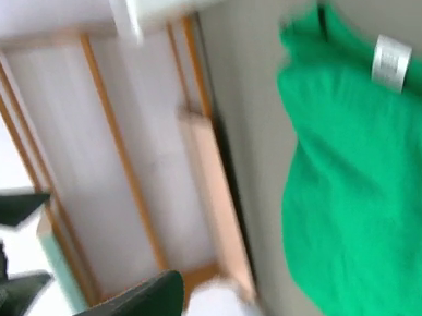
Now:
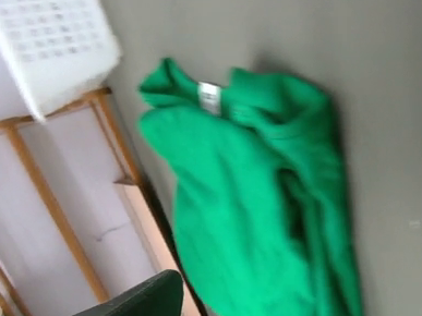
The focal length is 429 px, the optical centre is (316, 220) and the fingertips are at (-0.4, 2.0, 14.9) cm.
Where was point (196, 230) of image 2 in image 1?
[313, 208]
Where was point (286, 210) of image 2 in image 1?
out of view
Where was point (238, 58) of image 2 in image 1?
out of view
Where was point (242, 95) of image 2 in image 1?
out of view
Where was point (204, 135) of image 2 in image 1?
[385, 116]
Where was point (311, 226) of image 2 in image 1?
out of view
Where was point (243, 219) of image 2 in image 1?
[419, 228]
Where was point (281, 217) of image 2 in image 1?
out of view
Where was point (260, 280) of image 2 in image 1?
[410, 295]
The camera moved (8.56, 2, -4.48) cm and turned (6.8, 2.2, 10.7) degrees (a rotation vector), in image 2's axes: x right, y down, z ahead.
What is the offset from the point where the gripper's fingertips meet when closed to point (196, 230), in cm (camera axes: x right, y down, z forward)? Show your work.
In image 1: (313, 208)
Lens distortion: small
With the camera's turn undone = (313, 208) rotated by (-6.8, -2.2, -10.7) degrees = (299, 261)
Parallax in x = 299 − 196 = 103 px
Pixels from centre = 299 − 316 = -17 px
Depth = (focal length × move right − pixels from centre × move ahead) / parallax = (429 × 8.56 − (-17) × (-4.48)) / 103 = (3672.24 − 76.16) / 103 = 3596.08 / 103 = 34.9 cm
Right of the camera = (x − centre x) × depth / focal length = (196 − 316) × 34.9 / 429 = -9.8 cm
Down from the camera = (y − centre y) × depth / focal length = (230 − 220) × 34.9 / 429 = 0.8 cm
Offset = (right, down, depth) − fingertips = (-9.8, 0.8, 34.9) − (-0.4, 2.0, 14.9) = (-9.4, -1.2, 20.0) cm
Between the fingers? no
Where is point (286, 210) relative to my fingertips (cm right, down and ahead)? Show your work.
In image 1: out of view, so can't triangulate
Estimated depth ≈ 19.2 cm
Right of the camera = (x − centre x) × depth / focal length = (286 − 316) × 19.2 / 429 = -1.3 cm
Down from the camera = (y − centre y) × depth / focal length = (210 − 220) × 19.2 / 429 = -0.4 cm
Offset = (right, down, depth) − fingertips = (-1.3, -0.4, 19.2) − (-0.4, 2.0, 14.9) = (-0.9, -2.4, 4.3) cm
Between the fingers? no
